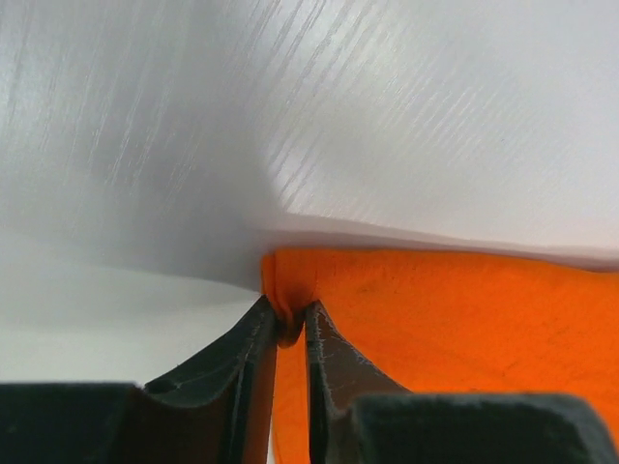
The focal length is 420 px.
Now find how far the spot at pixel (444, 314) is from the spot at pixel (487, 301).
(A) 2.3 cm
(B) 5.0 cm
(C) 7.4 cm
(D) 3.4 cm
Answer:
(A)
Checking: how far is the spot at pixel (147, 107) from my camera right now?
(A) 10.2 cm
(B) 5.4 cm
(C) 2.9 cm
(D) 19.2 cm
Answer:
(A)
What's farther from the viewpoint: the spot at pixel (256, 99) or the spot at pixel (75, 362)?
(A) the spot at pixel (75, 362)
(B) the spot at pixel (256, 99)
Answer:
(A)
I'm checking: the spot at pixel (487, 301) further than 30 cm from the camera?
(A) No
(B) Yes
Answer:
(A)
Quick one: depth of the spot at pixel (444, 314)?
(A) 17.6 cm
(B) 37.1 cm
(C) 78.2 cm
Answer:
(A)
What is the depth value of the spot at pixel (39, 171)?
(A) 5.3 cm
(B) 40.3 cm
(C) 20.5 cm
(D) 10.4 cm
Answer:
(D)
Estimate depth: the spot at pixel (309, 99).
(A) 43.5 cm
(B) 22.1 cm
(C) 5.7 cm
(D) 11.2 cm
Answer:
(D)
